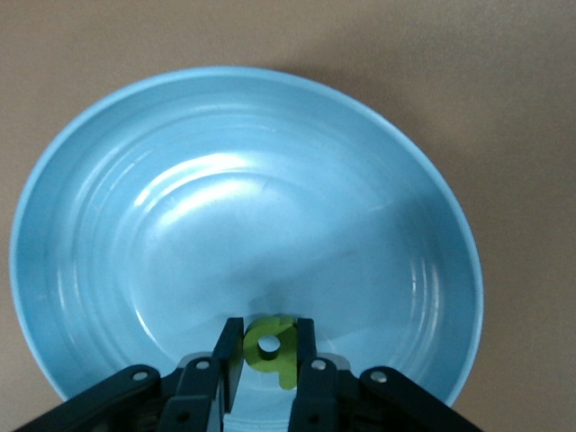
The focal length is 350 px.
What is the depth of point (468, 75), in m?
0.137
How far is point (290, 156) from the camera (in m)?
0.145
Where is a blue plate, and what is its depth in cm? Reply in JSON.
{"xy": [212, 193], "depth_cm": 15.5}
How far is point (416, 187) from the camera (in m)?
0.133
